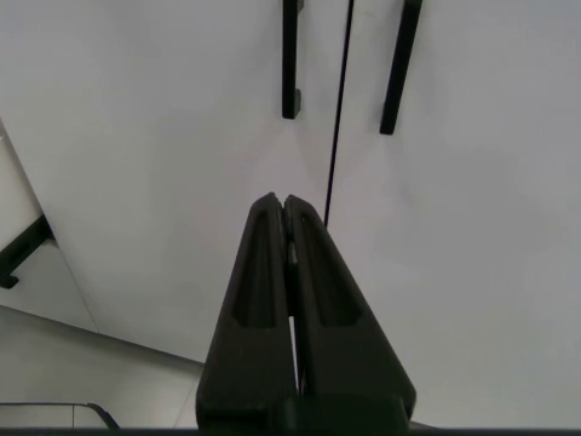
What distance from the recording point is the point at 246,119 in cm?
35.8

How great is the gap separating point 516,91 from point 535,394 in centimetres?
36.5

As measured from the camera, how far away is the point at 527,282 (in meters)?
0.388

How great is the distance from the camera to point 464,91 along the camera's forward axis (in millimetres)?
300

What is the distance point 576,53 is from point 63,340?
2.993 ft

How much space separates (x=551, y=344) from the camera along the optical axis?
42.6 cm

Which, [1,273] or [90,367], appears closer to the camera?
[1,273]

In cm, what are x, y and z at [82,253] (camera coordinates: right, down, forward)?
(-30.4, 5.3, 55.7)

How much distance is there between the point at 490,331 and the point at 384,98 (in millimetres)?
279

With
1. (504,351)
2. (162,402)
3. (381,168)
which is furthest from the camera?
(162,402)

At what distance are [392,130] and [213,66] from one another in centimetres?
15.8

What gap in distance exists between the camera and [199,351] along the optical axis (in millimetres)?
636

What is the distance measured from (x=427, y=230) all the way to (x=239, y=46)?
0.234 m

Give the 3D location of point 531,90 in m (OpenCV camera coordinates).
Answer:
(0.166, -0.088, 0.289)

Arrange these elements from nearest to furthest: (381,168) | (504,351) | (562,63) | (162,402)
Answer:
(562,63) < (381,168) < (504,351) < (162,402)

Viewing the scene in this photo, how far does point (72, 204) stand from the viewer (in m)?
0.495

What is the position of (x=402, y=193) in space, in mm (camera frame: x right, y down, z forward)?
(99, -22, 363)

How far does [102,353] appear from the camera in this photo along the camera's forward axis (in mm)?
770

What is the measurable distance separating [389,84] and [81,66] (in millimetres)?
287

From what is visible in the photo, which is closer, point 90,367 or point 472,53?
point 472,53

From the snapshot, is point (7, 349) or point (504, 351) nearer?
point (504, 351)

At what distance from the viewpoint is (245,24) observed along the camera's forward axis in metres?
0.308

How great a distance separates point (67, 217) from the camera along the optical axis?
0.515 metres
